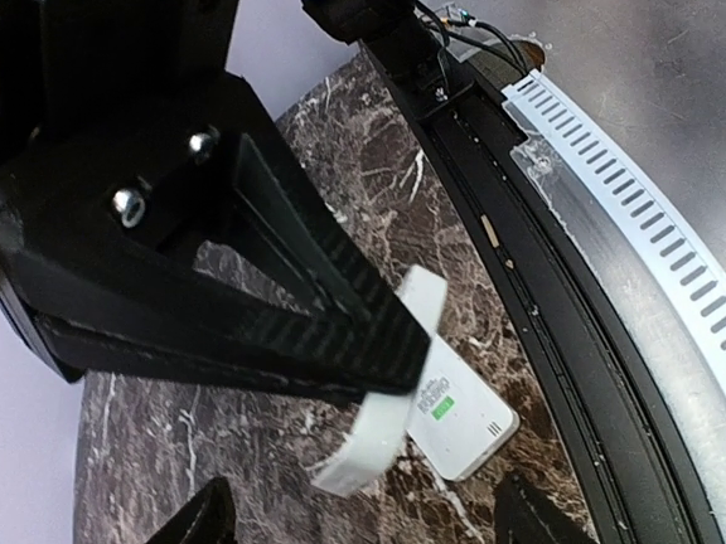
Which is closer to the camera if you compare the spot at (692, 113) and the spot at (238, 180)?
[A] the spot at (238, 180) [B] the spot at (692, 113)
[A] the spot at (238, 180)
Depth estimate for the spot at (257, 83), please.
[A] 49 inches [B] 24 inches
[B] 24 inches
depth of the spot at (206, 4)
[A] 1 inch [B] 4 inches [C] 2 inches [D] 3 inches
[D] 3 inches
